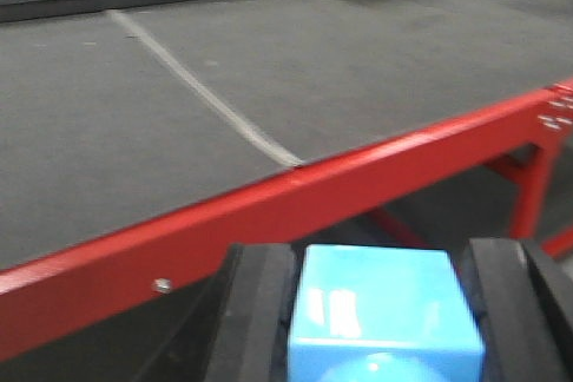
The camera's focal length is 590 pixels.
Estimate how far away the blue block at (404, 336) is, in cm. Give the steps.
Actual span ≈ 2.9 cm
Endpoints: (288, 336), (481, 336)
Apparent span = 481 - 288 = 193 px
Depth = focal length × actual span / apparent span = 590 × 2.9 / 193 = 8.9 cm
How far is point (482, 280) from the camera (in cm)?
10.3
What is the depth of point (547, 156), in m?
1.25
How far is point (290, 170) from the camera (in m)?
0.84
